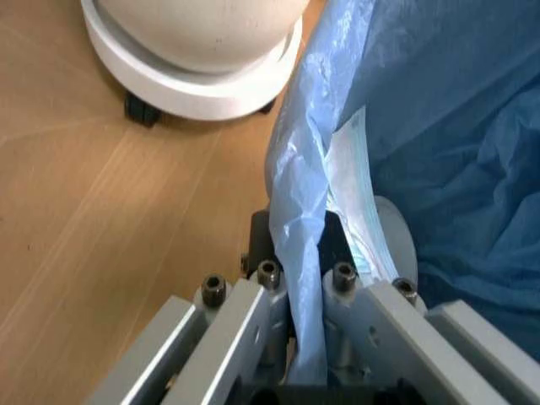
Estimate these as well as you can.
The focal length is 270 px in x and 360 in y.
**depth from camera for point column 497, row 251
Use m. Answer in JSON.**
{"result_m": 0.194}

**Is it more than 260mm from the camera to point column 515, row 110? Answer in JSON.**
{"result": false}

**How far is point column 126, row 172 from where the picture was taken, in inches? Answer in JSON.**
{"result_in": 18.3}

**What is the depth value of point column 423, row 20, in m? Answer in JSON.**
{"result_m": 0.155}

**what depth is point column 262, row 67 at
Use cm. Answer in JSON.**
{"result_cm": 47.8}

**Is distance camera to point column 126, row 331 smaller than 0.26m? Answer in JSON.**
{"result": false}

